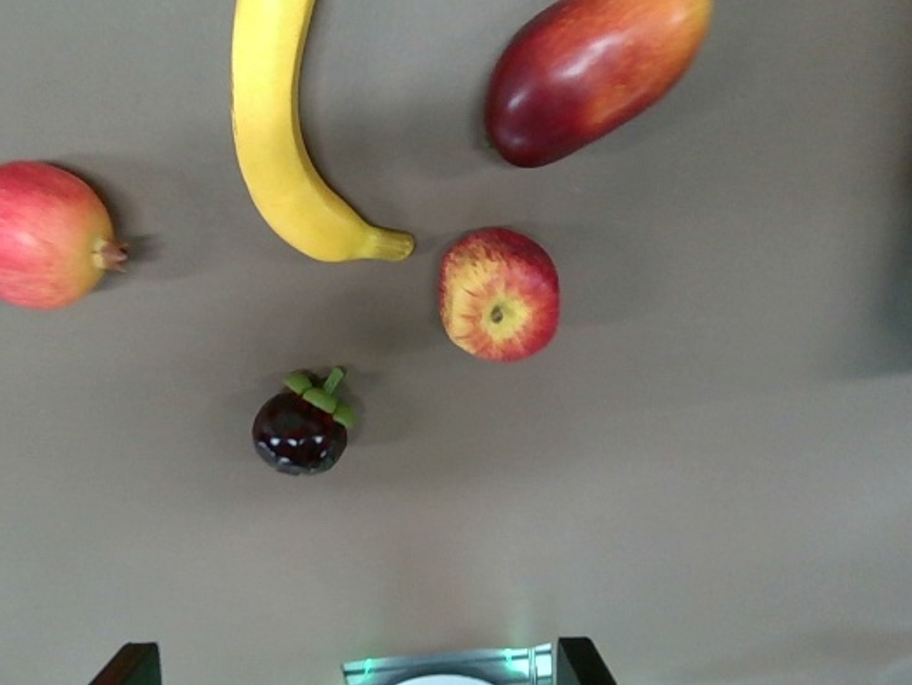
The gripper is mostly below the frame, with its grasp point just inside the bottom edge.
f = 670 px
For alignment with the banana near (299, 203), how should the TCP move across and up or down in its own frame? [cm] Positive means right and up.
-4.7, 15.0
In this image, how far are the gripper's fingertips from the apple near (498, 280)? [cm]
23.7
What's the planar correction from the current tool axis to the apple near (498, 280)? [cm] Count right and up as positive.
5.9, 10.9
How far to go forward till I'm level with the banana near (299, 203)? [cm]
20.9
